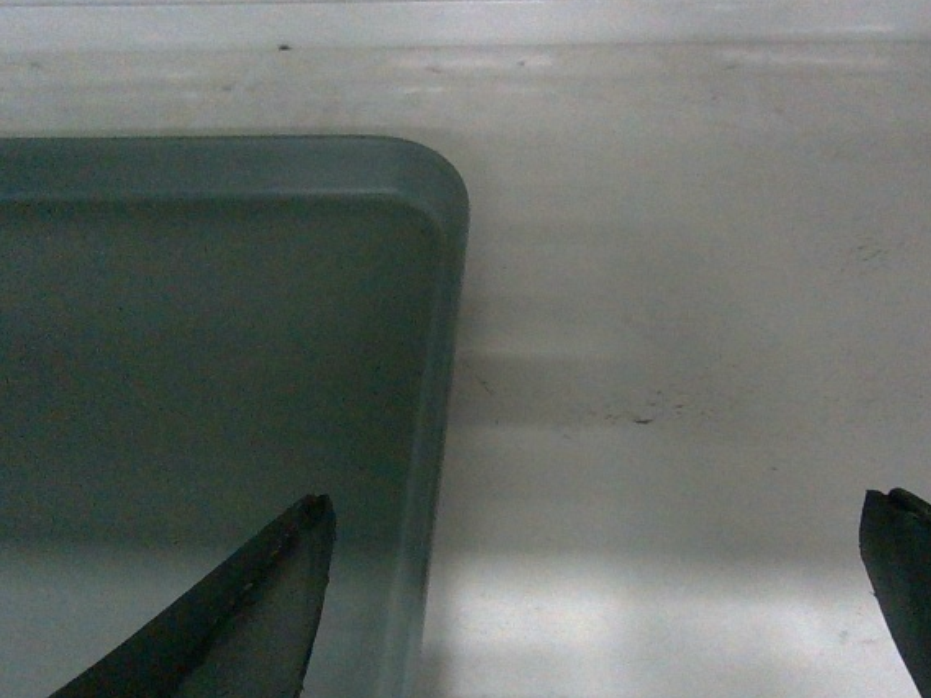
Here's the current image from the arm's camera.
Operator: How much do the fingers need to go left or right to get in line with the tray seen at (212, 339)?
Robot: 96 mm left, more or less.
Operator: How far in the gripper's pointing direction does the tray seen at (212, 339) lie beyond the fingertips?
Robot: 77 mm from the fingertips.
